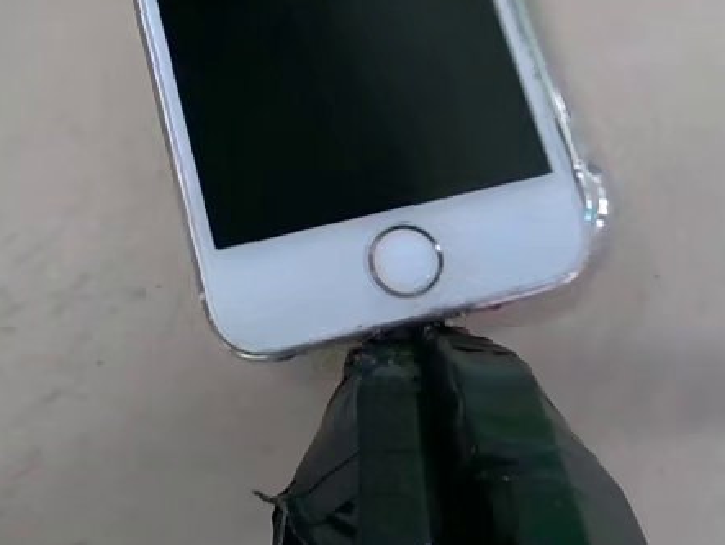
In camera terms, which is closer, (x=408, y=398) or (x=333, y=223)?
(x=408, y=398)

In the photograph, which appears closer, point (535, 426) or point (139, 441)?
point (535, 426)

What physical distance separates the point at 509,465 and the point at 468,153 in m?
0.054

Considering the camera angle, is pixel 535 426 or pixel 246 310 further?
pixel 246 310

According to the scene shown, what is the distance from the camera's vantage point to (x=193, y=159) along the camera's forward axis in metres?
0.098

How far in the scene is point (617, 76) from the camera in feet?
0.368

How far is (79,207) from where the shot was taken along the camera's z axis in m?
0.108

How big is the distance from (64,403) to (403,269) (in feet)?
0.192

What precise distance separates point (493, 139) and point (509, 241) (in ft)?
0.053

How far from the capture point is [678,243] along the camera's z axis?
0.355 feet

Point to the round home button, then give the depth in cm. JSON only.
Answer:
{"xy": [406, 259], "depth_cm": 9.6}

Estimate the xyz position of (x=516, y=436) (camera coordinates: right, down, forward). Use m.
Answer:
(0.015, 0.016, 0.064)

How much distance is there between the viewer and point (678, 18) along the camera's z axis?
115 mm

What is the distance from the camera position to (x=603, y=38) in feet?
0.370

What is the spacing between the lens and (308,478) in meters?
0.066

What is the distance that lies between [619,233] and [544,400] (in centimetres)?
4.8

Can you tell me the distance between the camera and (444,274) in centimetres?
9.6

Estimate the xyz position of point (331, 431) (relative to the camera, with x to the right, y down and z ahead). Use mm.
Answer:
(-3, 18, 71)
